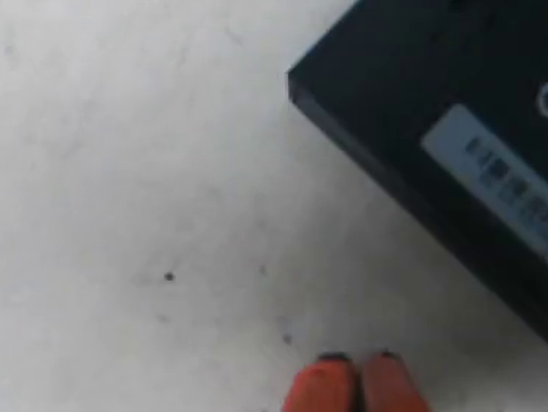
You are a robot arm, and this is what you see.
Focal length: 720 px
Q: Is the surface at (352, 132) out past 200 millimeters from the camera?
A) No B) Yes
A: A
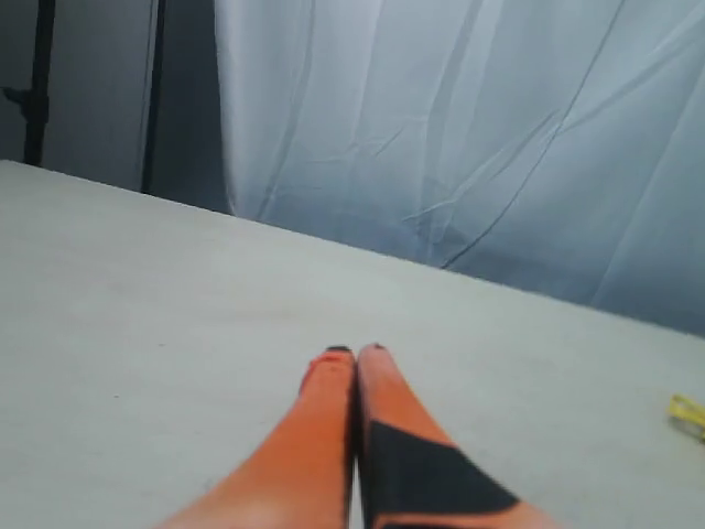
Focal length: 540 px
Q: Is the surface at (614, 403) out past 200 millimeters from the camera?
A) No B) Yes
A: B
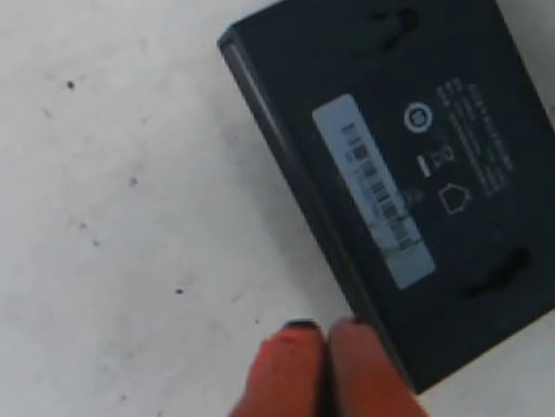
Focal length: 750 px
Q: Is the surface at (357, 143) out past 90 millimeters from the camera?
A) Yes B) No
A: A
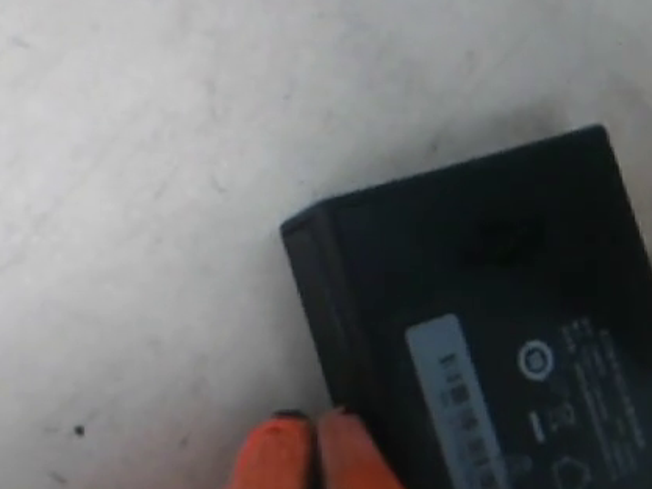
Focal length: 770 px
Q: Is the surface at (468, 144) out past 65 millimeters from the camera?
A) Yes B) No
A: A
